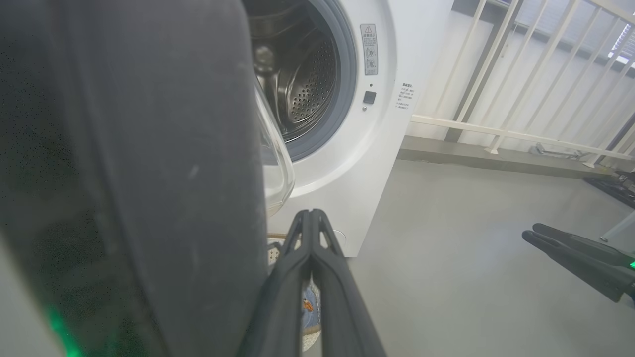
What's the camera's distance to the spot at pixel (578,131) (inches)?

57.6 in.

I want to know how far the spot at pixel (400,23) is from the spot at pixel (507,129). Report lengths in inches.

55.5 in.

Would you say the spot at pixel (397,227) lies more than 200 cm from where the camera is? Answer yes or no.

No.

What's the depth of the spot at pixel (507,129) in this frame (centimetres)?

140.3 cm.

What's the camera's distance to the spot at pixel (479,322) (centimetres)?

60.8 cm.

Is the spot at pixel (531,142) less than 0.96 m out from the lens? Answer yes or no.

No.

